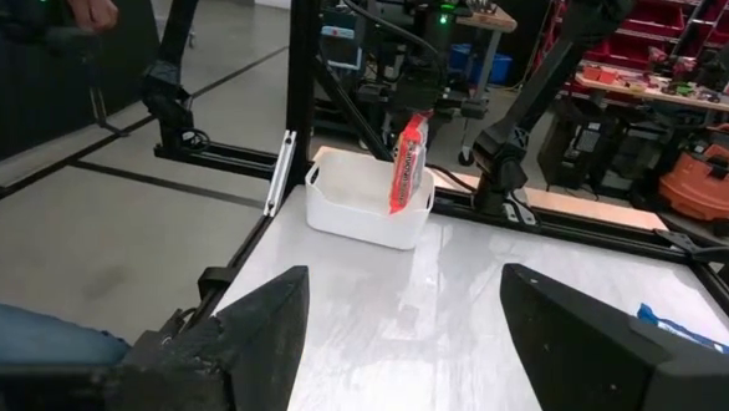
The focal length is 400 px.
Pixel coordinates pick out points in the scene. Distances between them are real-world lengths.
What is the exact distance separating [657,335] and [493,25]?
2729mm

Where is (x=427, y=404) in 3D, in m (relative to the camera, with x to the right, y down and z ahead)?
(0.066, 0.207, 0.416)

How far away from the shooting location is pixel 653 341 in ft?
0.21

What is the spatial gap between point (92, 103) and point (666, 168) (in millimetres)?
3798

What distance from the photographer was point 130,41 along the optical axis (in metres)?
2.76

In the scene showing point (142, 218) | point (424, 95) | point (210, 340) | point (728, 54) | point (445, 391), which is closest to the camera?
point (210, 340)

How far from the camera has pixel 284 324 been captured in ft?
0.27

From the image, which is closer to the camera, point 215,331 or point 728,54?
point 215,331

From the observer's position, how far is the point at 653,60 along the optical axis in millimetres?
2808

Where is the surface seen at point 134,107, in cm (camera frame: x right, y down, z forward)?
(-163.8, -69.7, 287.0)

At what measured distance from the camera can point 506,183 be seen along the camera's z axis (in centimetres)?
68.8

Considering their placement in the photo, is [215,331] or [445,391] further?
[445,391]

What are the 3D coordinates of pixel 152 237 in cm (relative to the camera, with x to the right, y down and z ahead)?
(-94.1, 14.1, 177.8)

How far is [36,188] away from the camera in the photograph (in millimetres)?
1942

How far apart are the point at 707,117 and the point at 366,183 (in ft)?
9.92

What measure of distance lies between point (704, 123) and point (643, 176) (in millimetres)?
468

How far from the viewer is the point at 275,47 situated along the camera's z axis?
457.0 centimetres

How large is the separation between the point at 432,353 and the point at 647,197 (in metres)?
2.94

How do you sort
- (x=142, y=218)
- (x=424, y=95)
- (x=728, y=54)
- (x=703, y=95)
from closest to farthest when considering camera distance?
(x=424, y=95)
(x=142, y=218)
(x=703, y=95)
(x=728, y=54)

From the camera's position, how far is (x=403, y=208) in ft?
1.95

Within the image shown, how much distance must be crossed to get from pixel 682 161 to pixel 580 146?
614 mm

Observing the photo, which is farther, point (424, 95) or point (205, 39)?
point (205, 39)

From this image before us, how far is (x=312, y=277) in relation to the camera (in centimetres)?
54.9
